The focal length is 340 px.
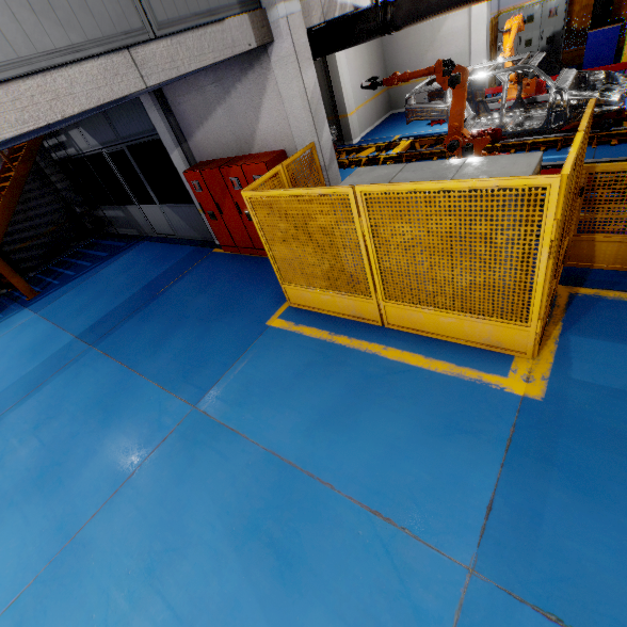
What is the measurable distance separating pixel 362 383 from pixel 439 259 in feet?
6.18

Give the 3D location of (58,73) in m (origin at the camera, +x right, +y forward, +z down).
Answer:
(-2.56, 3.42, -2.41)

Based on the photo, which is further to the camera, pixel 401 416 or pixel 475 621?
pixel 401 416

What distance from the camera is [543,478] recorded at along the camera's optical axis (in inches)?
126

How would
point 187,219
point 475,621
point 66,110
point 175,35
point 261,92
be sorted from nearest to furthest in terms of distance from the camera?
1. point 475,621
2. point 66,110
3. point 175,35
4. point 261,92
5. point 187,219

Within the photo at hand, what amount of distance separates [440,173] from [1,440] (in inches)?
320

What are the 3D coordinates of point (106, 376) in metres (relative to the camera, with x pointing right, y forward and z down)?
(-3.97, 6.48, 1.22)

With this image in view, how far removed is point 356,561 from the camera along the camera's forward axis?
3.12 m

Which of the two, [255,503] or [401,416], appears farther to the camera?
[401,416]

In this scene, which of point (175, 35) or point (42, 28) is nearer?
point (42, 28)

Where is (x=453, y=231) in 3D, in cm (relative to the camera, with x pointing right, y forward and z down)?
(151, 370, -88)

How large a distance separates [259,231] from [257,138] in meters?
2.63

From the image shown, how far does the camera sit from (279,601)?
3046 millimetres

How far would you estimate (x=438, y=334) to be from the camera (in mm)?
4822

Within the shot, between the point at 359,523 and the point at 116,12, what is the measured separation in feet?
19.6

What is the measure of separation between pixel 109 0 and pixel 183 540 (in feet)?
19.4

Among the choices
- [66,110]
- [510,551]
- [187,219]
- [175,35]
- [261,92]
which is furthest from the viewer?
[187,219]

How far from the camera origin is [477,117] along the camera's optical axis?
10.1 metres

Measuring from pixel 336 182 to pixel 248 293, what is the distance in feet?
9.50

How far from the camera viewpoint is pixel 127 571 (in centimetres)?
363

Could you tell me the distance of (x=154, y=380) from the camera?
5.99 m

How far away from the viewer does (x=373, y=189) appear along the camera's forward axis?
386 cm

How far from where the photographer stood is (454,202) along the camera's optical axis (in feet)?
11.8
